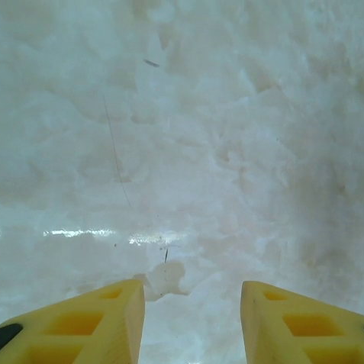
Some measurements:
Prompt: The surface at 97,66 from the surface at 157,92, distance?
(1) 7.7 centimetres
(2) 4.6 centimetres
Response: 2

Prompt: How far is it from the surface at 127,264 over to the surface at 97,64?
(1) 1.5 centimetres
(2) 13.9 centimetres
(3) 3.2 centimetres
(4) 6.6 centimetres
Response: 2

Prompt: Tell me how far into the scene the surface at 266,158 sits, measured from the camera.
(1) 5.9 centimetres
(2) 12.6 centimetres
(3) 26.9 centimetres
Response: 3

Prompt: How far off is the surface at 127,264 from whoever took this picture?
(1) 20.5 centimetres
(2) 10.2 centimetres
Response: 1

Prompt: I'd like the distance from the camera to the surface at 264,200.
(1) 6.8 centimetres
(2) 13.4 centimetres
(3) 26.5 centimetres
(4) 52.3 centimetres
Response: 3

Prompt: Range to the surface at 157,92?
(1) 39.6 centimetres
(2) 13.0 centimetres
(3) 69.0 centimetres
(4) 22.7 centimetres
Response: 4

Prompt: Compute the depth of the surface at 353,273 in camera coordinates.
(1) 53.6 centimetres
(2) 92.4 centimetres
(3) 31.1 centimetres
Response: 3

